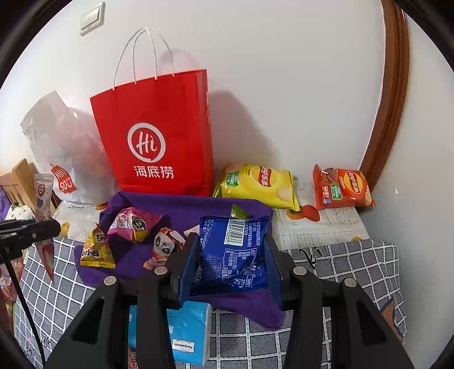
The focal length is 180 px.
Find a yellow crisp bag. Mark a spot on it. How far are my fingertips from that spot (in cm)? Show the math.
Where the fingertips would meet: at (232, 241), depth ~ 12.9 cm
Yellow crisp bag: at (270, 186), depth ~ 38.0 cm
Forward = object depth - fingertip depth = 38.0 - 12.9 = 25.1 cm
Right of the fingertips ~ 8.6 cm
Down from the fingertips ~ -5.2 cm
Total distance = sqrt(forward**2 + right**2 + down**2) = sqrt(25.1**2 + 8.6**2 + (-5.2)**2) = 27.0 cm
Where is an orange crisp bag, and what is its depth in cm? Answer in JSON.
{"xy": [338, 187], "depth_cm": 37.8}
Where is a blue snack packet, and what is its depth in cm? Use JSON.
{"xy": [230, 263], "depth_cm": 9.6}
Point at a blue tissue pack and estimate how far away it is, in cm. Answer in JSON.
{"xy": [189, 323], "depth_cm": 15.9}
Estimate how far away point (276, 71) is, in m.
0.30
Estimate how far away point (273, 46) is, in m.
0.27
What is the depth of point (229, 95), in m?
0.34
